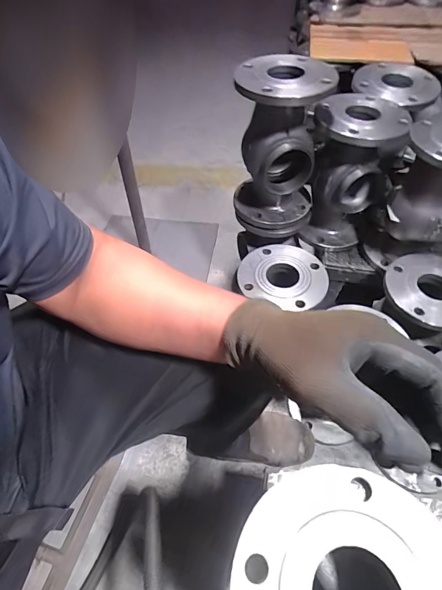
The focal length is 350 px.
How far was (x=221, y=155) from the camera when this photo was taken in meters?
1.246

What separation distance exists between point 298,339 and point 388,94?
71.2 centimetres

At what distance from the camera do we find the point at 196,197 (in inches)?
48.68

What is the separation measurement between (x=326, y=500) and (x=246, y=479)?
472mm

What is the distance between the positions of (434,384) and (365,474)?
123mm

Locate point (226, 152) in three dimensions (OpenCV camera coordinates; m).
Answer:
(0.019, -0.495, 1.222)

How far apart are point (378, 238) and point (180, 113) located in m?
0.881

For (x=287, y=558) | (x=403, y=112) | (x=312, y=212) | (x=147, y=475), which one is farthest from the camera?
(x=312, y=212)

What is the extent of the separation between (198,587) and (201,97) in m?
1.297

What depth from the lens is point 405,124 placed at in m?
0.649

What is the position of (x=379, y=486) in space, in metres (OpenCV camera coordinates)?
(0.131, 0.158, 0.290)

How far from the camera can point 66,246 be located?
0.317 m

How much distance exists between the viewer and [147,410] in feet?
1.221

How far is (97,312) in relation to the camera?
34.7cm

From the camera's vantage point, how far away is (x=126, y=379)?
428 millimetres

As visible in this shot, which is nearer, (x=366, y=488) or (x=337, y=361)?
(x=337, y=361)

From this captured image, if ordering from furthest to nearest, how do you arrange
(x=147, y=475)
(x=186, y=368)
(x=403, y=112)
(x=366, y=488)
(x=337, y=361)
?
(x=147, y=475)
(x=403, y=112)
(x=186, y=368)
(x=366, y=488)
(x=337, y=361)

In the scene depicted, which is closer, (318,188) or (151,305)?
(151,305)

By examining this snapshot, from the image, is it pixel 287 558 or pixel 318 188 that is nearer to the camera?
pixel 287 558

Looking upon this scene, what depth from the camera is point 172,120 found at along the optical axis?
1.338 meters

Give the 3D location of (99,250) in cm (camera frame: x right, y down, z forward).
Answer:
(-12.4, -4.5, 36.0)

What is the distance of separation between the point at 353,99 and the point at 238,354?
672mm

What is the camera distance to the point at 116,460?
0.754 m
